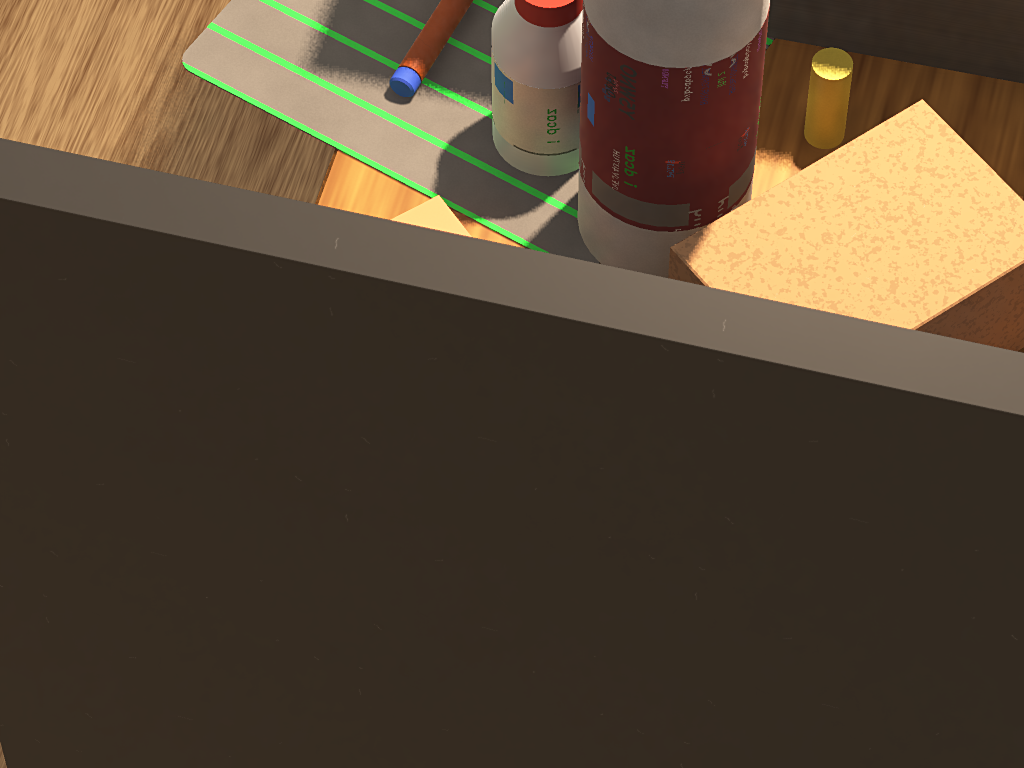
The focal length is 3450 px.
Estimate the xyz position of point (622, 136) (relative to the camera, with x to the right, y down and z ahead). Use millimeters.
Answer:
(46, -103, 1431)

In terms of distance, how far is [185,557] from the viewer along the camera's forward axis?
1103 millimetres

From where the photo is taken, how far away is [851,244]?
56.38 inches

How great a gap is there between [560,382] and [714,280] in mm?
464

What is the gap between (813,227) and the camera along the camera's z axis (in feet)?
4.715

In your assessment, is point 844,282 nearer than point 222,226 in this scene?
No

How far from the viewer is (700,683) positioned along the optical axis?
3.556 feet

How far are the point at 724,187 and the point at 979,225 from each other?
0.109 metres

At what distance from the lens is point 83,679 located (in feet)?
3.912

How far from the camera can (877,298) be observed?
141.7cm

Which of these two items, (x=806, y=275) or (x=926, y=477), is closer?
(x=926, y=477)

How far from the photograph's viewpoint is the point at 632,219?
1.473 meters

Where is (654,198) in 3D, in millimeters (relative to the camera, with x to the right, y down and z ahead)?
(60, -78, 1456)

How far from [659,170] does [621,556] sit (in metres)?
0.431

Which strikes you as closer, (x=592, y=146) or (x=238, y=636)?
(x=238, y=636)

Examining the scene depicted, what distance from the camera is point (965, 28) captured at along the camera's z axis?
5.085 ft

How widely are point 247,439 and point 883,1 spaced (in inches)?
23.62
